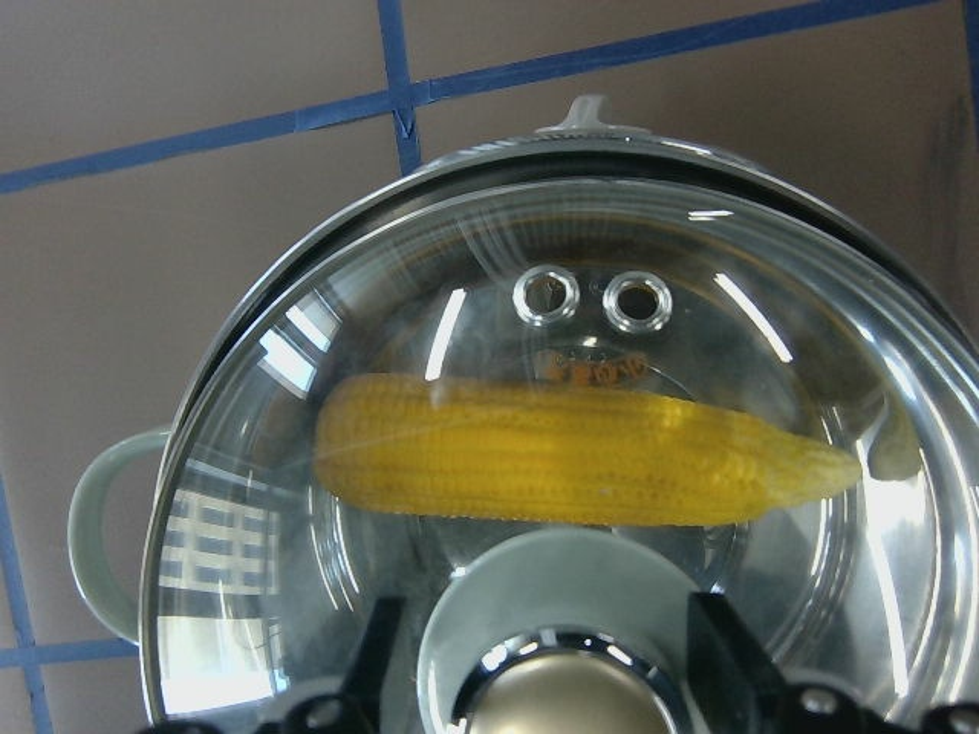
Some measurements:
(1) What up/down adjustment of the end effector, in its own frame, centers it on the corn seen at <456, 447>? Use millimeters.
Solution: Up 27 millimeters
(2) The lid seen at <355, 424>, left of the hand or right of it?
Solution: Left
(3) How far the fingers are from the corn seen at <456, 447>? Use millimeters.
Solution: About 79 millimeters
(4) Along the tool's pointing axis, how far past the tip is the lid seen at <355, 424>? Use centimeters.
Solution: About 7.5 centimeters
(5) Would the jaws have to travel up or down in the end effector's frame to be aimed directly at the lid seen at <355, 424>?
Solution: Up
